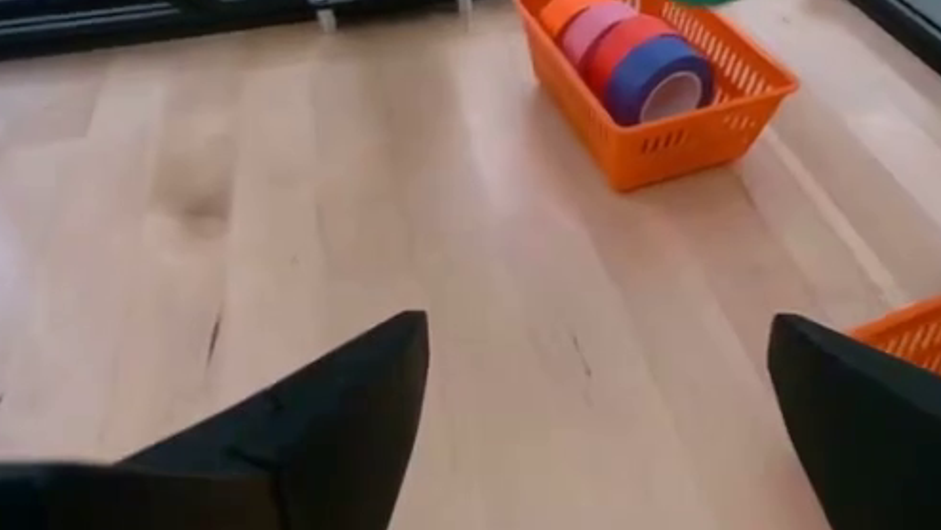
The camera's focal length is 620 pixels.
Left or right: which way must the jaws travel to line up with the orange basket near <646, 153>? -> right
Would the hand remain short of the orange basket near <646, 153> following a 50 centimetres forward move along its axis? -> no
